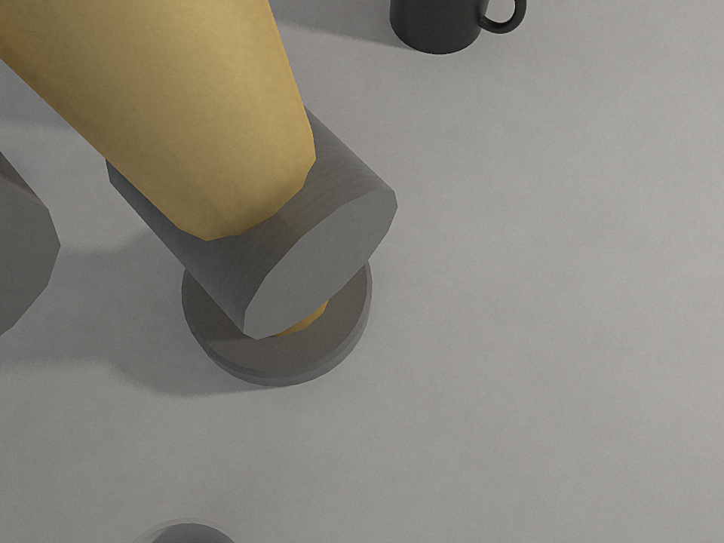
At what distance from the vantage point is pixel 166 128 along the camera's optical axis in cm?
20.6

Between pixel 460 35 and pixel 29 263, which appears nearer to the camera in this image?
pixel 29 263

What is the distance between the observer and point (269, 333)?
1.176ft

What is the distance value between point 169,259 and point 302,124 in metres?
0.282

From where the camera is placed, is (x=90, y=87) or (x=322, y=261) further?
(x=322, y=261)

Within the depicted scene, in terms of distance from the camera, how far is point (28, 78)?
0.189 meters

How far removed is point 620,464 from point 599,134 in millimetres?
285

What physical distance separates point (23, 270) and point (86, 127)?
0.254 ft

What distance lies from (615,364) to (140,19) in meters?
0.440

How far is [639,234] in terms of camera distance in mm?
543

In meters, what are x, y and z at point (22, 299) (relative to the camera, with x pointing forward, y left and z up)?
(0.268, 0.140, -0.011)

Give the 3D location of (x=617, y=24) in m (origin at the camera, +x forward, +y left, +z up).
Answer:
(0.629, -0.247, 0.239)

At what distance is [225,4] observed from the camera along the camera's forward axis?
18.2 centimetres

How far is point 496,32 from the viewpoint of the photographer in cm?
59.1

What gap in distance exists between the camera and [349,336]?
1.532 ft

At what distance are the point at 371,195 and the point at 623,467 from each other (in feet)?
0.983

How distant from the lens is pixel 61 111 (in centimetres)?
20.9

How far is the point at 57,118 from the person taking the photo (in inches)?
22.52

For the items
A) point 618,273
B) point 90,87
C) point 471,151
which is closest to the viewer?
point 90,87

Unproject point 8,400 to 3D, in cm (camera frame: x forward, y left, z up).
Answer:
(47.7, 26.0, -9.4)

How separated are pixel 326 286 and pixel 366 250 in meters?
0.031

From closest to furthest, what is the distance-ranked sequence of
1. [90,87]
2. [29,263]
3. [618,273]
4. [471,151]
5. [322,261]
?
[90,87]
[29,263]
[322,261]
[618,273]
[471,151]
